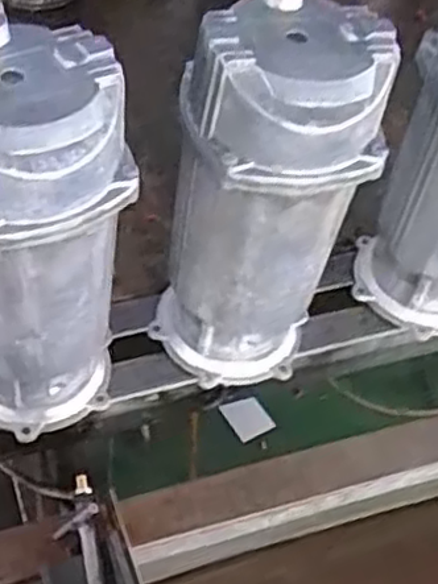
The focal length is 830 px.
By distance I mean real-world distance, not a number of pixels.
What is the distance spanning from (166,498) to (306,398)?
109.8 centimetres

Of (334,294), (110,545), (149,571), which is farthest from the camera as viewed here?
(334,294)

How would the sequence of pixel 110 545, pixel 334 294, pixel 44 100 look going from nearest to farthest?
pixel 44 100 → pixel 110 545 → pixel 334 294

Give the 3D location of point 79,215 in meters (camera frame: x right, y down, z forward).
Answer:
(-0.082, -0.045, 0.484)

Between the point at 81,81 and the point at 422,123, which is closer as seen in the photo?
the point at 81,81

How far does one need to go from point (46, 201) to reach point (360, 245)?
437 millimetres

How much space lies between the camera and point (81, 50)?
48.5cm

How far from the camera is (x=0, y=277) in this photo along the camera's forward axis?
1.642ft

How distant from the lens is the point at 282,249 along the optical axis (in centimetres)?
58.6

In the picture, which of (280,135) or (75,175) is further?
(280,135)

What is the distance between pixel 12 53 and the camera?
1.569ft

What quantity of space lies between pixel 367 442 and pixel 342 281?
0.191 m

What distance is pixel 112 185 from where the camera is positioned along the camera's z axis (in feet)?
1.625

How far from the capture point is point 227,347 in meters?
0.695

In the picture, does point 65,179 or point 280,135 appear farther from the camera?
point 280,135

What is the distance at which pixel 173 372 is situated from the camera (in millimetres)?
699

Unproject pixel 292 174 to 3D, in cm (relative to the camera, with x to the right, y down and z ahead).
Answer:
(4.5, -7.4, 53.1)

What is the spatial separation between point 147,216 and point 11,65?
14.70 inches

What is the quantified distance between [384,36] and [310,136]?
0.082 meters

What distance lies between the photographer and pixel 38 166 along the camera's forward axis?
44.9cm

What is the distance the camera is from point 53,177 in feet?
1.497

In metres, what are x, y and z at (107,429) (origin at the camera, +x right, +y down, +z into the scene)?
(-0.097, 0.119, 0.709)

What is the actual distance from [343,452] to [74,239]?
30.9 cm
